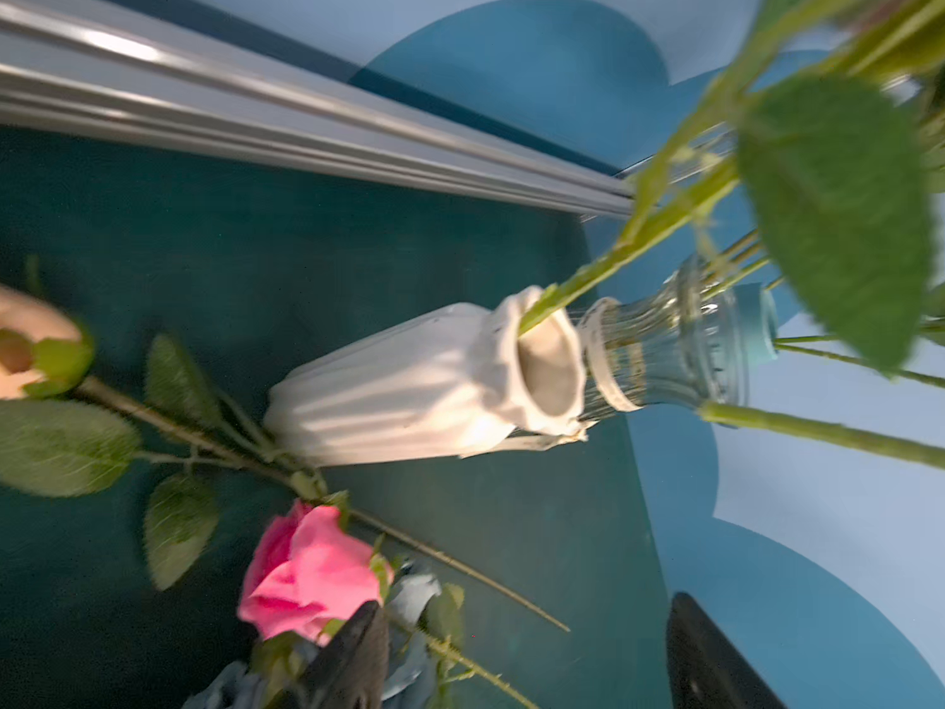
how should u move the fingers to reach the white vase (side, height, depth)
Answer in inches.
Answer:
1.4 to the left / 0.2 up / 3.1 forward
